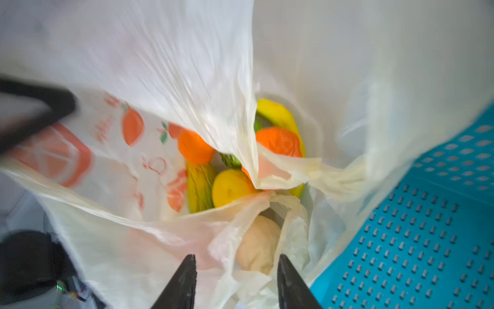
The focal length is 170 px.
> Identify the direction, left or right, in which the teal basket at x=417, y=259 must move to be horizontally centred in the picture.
left
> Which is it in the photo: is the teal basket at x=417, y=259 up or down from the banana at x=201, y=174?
down
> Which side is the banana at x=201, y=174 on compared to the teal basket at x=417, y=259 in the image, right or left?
left
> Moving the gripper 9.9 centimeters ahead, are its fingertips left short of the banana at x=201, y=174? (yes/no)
Yes.
